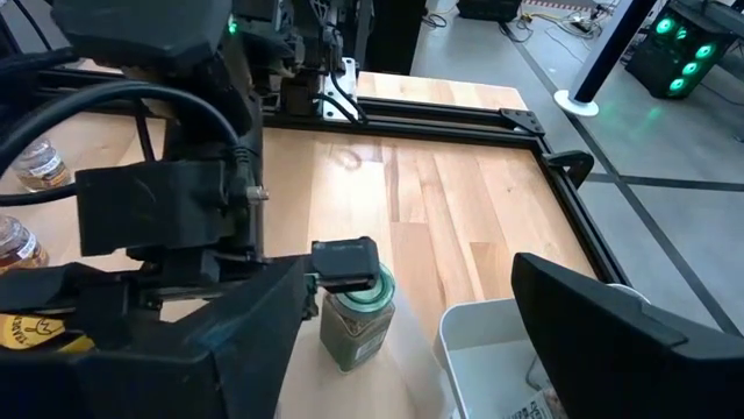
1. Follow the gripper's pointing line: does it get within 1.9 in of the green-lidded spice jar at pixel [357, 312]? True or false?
false
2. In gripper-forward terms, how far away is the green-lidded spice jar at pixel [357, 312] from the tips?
approximately 125 mm
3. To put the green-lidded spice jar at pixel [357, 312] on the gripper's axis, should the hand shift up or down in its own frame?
down
